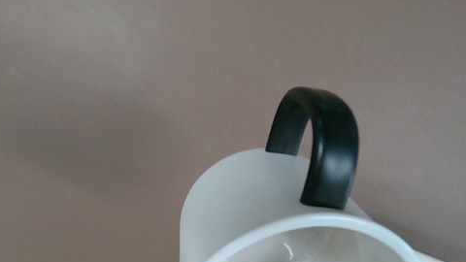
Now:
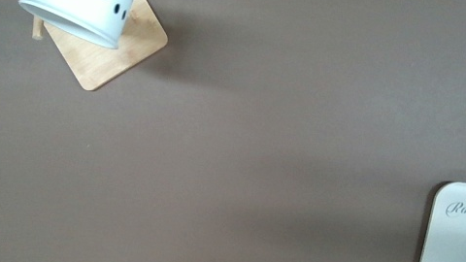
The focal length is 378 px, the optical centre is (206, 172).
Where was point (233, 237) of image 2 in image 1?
[49, 226]
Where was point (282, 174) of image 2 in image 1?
[133, 156]
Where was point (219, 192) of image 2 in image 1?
[42, 159]
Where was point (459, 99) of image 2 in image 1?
[404, 115]
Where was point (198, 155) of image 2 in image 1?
[23, 99]
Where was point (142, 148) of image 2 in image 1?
out of view
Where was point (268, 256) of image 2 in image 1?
out of view
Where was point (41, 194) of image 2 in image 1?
out of view
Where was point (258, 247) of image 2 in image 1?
[81, 249]
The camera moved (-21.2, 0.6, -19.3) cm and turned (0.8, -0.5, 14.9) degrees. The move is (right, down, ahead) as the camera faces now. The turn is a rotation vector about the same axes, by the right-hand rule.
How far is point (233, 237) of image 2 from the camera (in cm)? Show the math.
In image 1: (49, 226)
Lens distortion: small
Corrected for the turn = (49, 226) rotated by (-0.8, 0.5, -14.9) degrees = (72, 269)
Parallax in x = 72 − 233 = -161 px
Pixels from centre = 72 − 206 = -134 px
Depth = (focal length × move right − pixels from centre × move ahead) / parallax = (378 × (-21.2) − (-134) × (-19.3)) / (-161) = (-8013.6 − 2586.2) / (-161) = -10599.8 / (-161) = 65.8 cm
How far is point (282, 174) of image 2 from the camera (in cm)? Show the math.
In image 1: (133, 156)
Lens distortion: small
Corrected for the turn = (133, 156) rotated by (-0.8, 0.5, -14.9) degrees = (135, 180)
Parallax in x = 135 − 282 = -147 px
Pixels from centre = 135 − 206 = -71 px
Depth = (focal length × move right − pixels from centre × move ahead) / parallax = (378 × (-21.2) − (-71) × (-19.3)) / (-147) = (-8013.6 − 1370.3) / (-147) = -9383.9 / (-147) = 63.8 cm
